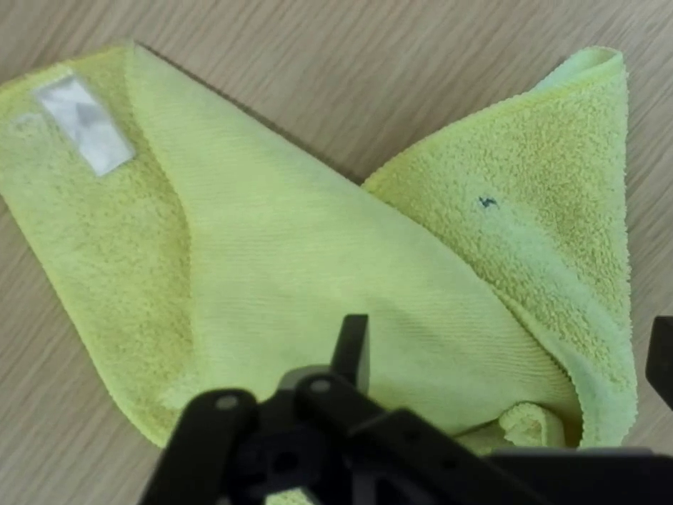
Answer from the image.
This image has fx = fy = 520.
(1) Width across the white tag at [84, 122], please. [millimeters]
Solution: about 18 millimeters
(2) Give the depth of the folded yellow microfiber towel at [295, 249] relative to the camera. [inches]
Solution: about 7.4 inches
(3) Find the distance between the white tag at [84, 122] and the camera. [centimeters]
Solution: about 20.1 centimeters
